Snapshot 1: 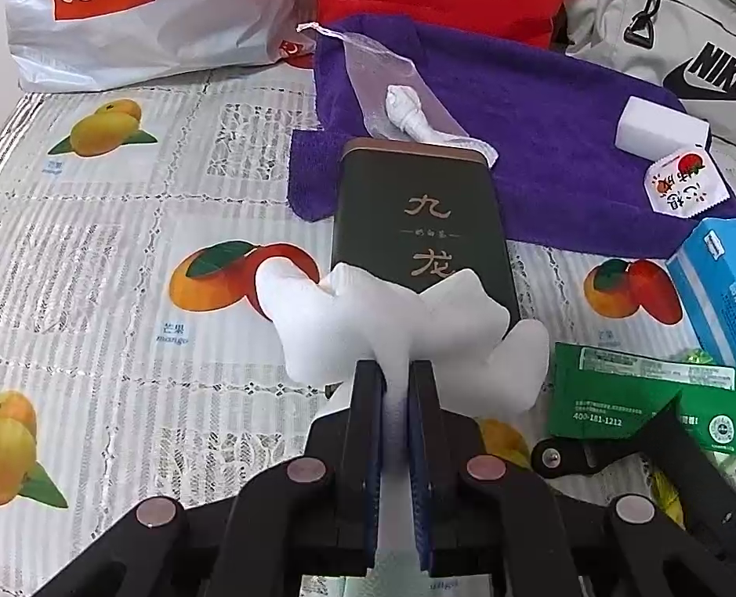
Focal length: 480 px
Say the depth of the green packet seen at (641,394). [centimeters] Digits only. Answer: 22.4
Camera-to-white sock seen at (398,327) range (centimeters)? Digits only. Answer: 12.2
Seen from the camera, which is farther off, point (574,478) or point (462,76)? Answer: point (462,76)
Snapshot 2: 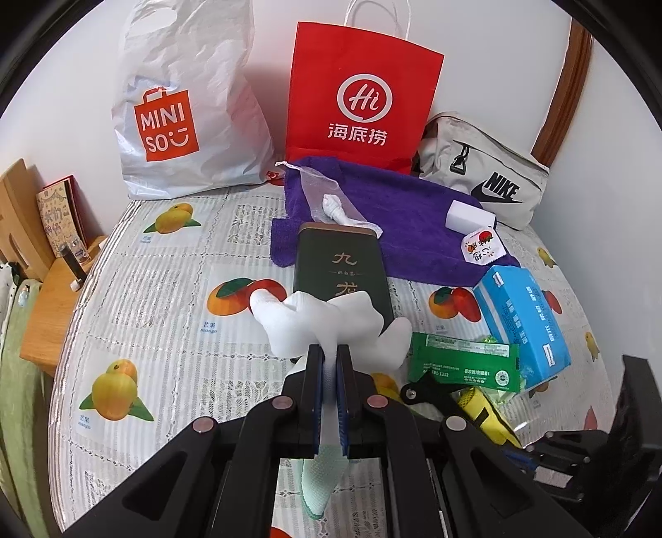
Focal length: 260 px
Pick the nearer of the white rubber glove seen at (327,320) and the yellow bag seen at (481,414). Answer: white rubber glove
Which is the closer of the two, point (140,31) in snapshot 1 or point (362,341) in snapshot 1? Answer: point (362,341) in snapshot 1
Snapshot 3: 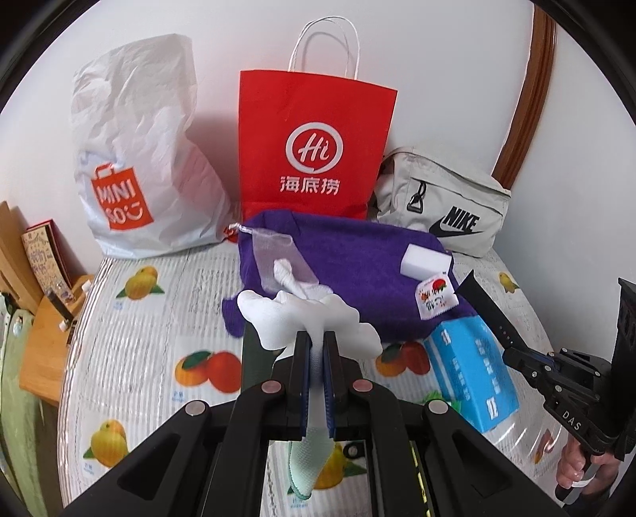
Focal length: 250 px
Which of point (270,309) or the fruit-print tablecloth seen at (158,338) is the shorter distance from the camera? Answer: point (270,309)
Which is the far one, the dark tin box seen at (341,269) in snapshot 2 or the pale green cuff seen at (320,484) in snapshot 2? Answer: dark tin box
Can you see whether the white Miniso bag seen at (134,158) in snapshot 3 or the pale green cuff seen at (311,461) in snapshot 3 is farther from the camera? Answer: white Miniso bag
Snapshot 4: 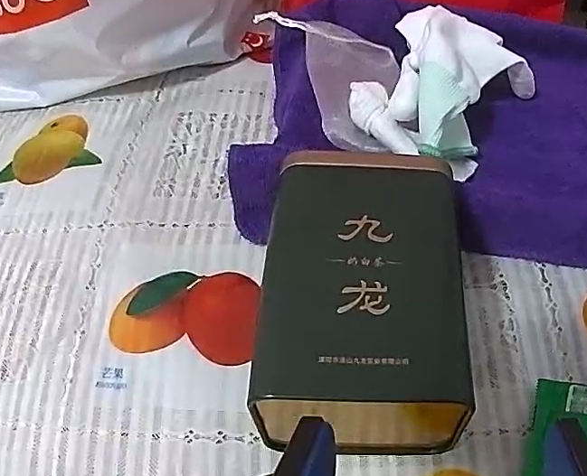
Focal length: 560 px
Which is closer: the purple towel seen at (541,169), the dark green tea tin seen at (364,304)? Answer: dark green tea tin
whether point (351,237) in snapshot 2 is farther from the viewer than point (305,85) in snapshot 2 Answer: no
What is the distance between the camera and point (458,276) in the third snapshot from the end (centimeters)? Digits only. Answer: 29.4
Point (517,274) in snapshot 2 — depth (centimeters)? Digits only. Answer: 25.9
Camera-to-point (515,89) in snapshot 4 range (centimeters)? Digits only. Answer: 35.6
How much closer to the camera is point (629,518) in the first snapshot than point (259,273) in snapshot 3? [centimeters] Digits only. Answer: 24.9
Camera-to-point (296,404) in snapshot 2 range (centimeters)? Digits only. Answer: 7.8
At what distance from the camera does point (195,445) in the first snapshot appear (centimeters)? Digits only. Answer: 20.5
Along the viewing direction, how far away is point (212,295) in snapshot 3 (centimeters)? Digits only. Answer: 31.7
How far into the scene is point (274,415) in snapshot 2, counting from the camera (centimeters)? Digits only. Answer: 7.1
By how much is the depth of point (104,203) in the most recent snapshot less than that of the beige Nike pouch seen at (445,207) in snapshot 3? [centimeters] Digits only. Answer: 8.5
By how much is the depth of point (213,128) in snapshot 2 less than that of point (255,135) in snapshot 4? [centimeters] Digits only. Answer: 11.4
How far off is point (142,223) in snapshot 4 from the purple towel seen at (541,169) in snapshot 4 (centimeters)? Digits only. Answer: 24.2
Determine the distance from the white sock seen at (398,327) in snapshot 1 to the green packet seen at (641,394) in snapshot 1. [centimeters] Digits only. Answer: 17.7
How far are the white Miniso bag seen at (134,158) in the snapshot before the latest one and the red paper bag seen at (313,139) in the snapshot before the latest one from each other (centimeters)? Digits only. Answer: 24.4
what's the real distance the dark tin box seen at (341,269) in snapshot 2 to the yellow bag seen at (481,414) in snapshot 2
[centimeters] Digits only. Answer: 19.0
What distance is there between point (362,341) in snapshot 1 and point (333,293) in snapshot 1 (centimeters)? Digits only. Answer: 1.6
